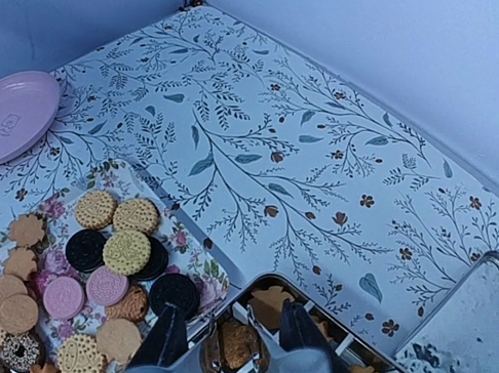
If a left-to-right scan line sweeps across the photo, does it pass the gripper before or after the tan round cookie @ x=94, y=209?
after
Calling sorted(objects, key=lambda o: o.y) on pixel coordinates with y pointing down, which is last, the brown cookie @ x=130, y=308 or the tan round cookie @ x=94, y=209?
the brown cookie
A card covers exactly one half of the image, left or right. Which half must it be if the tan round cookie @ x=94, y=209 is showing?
right
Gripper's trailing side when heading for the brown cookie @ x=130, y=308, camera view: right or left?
right
